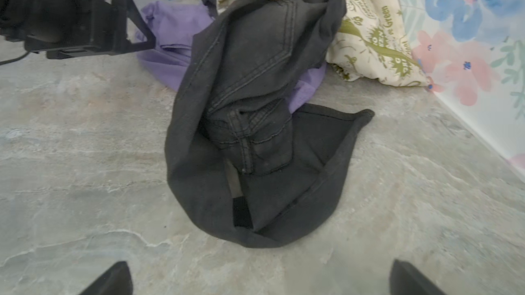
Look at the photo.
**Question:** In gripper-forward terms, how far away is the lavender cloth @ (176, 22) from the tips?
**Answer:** 0.390 m

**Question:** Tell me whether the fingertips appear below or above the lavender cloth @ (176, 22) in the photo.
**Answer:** below

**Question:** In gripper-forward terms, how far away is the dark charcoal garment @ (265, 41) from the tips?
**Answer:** 0.229 m

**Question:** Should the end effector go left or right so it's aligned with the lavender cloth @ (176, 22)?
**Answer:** left

